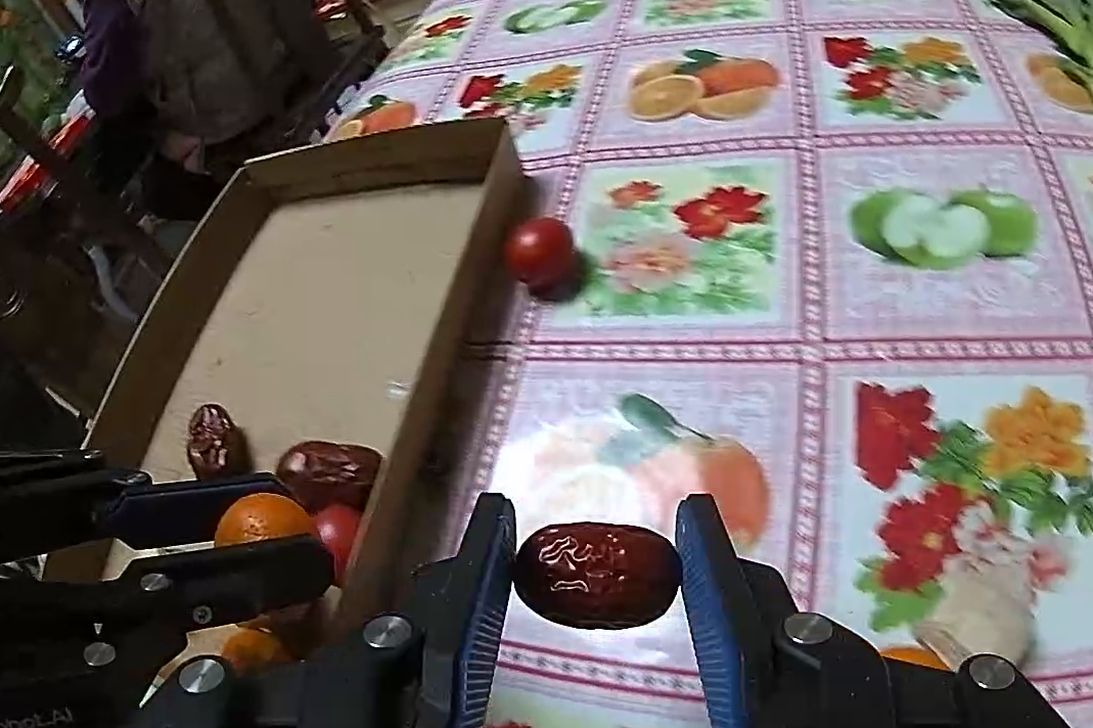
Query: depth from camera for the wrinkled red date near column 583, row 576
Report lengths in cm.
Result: Approximately 11 cm.
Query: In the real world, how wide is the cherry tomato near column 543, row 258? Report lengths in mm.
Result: 30 mm or so.
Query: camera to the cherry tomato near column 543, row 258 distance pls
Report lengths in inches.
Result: I'd estimate 11 in.
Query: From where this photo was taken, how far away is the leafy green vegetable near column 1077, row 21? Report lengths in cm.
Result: The leafy green vegetable near column 1077, row 21 sits about 25 cm away.
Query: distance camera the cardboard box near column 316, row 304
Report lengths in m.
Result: The cardboard box near column 316, row 304 sits about 0.32 m away.
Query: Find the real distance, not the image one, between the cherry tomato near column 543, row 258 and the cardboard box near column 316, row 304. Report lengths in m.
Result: 0.14 m
